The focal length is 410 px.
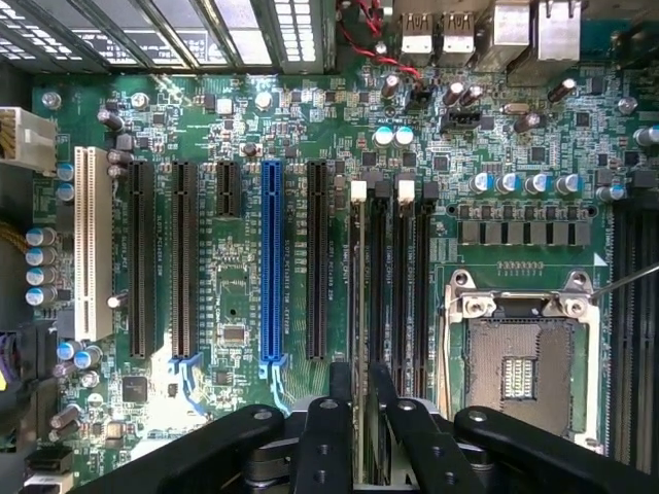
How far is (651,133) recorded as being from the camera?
182mm

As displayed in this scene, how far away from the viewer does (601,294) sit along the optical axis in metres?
0.189

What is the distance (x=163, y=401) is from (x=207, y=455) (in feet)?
0.409

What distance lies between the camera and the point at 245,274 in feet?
0.626

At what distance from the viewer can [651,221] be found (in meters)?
0.186

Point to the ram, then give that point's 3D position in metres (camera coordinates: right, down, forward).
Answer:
(359, 308), at (0.014, 0.026, 0.186)

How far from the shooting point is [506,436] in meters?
0.093

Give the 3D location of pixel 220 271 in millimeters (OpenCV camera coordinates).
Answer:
(-51, 9, 191)

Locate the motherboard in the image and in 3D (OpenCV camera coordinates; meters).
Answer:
(238, 308), at (-0.043, 0.027, 0.191)

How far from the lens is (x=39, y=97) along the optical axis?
0.620 feet

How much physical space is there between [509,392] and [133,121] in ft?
0.715

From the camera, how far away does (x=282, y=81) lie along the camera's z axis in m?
0.189

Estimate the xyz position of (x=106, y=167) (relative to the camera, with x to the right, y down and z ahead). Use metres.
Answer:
(-0.100, -0.038, 0.182)

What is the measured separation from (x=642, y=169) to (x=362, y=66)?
0.458 feet

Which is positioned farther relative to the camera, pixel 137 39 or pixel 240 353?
pixel 240 353

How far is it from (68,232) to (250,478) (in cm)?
15.4

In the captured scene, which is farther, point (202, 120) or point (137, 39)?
point (202, 120)

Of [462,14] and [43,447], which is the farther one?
[43,447]

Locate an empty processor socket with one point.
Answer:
[515,361]

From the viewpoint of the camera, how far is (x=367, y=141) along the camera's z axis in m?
0.189
